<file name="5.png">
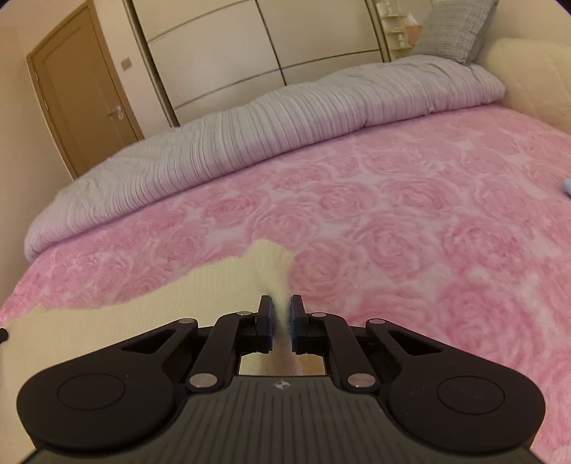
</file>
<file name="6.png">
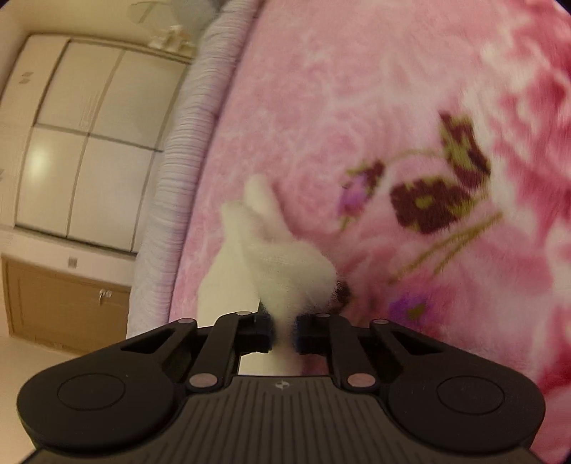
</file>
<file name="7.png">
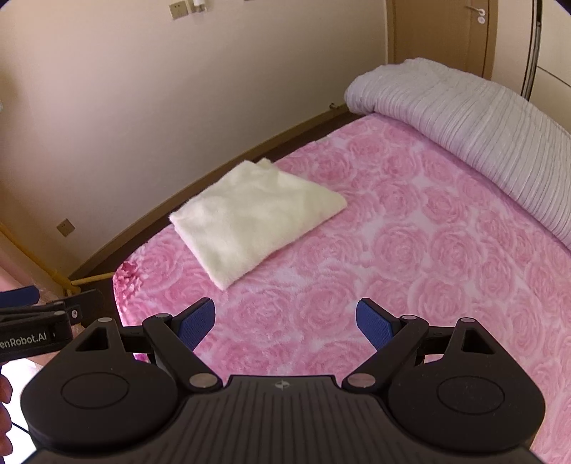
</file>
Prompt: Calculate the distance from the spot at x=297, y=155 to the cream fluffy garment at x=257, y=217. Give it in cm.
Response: Just about 29.7 centimeters.

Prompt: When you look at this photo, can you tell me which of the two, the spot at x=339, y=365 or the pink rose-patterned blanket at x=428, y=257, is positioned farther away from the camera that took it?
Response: The pink rose-patterned blanket at x=428, y=257 is further.

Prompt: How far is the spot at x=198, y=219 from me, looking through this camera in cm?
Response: 53.2 centimeters, roughly.

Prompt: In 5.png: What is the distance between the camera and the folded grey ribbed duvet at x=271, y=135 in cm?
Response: Depth: 66.4 centimeters.

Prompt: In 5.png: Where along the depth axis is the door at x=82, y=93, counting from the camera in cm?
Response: The door at x=82, y=93 sits about 150.4 centimeters away.

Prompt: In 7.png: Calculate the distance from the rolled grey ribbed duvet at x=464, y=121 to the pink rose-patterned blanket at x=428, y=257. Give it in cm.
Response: Somewhere around 44.4 centimeters.

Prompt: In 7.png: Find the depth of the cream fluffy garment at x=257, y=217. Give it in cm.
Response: 51.8 centimeters from the camera.

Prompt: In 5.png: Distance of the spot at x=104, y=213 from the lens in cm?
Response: It's roughly 72.2 centimeters from the lens.

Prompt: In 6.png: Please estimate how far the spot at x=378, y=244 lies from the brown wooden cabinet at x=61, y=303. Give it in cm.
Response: Close to 275.5 centimeters.

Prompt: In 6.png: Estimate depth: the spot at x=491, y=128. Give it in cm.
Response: I'd estimate 8.6 centimeters.

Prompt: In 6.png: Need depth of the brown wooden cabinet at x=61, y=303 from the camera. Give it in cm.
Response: Somewhere near 177.9 centimeters.

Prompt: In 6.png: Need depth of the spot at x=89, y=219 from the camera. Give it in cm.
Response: 180.2 centimeters or so.

